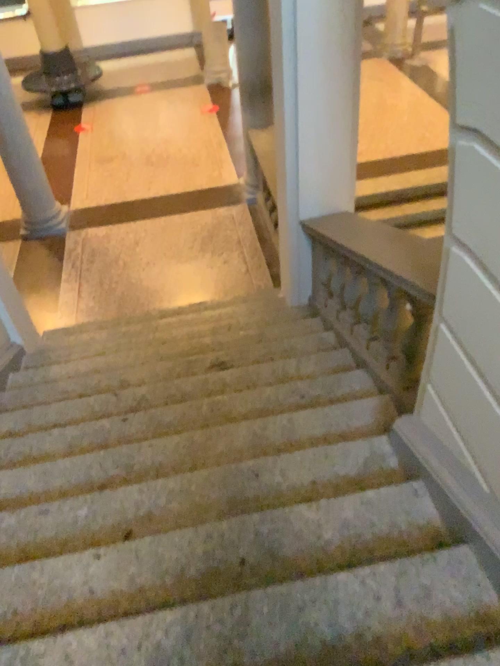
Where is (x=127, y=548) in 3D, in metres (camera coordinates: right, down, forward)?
(-0.45, 0.82, 2.03)

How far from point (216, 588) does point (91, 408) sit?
1763 mm

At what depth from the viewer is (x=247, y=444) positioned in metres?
2.67

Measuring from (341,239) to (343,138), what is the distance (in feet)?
2.90

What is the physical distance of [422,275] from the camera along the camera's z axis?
225cm

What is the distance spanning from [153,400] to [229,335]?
1.13 meters

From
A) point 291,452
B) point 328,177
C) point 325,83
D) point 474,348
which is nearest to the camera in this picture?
point 474,348

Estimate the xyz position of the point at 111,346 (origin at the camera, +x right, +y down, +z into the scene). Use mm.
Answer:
(-1113, 163, 4488)

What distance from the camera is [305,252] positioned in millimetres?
4168

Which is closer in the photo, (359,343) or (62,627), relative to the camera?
(62,627)

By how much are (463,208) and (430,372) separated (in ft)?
2.14

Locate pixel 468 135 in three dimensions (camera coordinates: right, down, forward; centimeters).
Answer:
(56, -49, 141)

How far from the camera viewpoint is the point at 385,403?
277cm

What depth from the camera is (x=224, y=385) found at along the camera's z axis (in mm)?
3396

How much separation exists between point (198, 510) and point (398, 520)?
2.61 ft

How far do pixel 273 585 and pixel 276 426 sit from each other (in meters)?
1.05

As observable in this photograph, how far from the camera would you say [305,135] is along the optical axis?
11.5ft

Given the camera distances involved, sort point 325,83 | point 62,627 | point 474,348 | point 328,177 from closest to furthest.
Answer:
point 474,348, point 62,627, point 325,83, point 328,177

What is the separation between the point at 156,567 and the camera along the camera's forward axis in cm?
192

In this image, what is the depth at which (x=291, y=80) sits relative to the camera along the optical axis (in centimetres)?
330

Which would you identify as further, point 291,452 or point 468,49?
point 291,452

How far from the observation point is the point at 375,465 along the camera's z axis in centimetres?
231

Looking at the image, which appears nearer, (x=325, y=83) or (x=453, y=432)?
(x=453, y=432)
